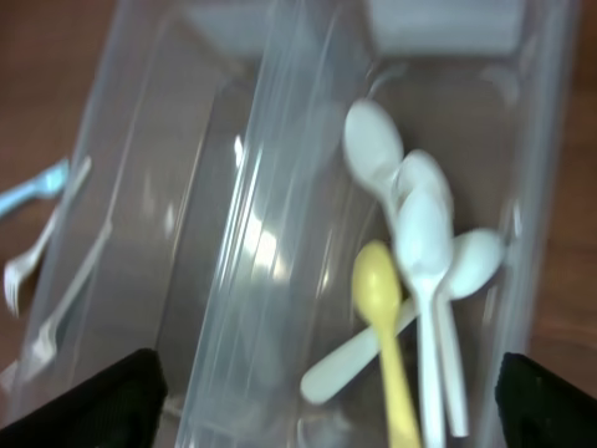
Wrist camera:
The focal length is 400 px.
<question>What is the distance between the camera and pixel (169, 222), in cm? Roughly is fine.</question>
<answer>Approx. 36 cm.</answer>
<question>I'd like the distance from the camera to pixel (225, 336). (Unit: cm) Roughly is fine.</question>
<answer>Approx. 31 cm.</answer>
<question>Could you tell me how far apart pixel (225, 336) and pixel (495, 242) really are, in cm? Roughly is fine.</question>
<answer>Approx. 20 cm.</answer>
<question>Please tell me the depth of pixel (36, 153) as seen from the camera. (Unit: cm) Roughly is fine.</question>
<answer>Approx. 45 cm.</answer>
<question>Depth estimate for pixel (190, 366), please. (Unit: cm) Roughly is fine.</question>
<answer>Approx. 32 cm.</answer>
<question>Compute the depth of pixel (495, 242) in camera coordinates. (Unit: cm) Roughly is fine.</question>
<answer>Approx. 24 cm.</answer>
<question>Give me the range from the camera to pixel (111, 75). (Unit: cm) Roughly is fine.</question>
<answer>Approx. 42 cm.</answer>
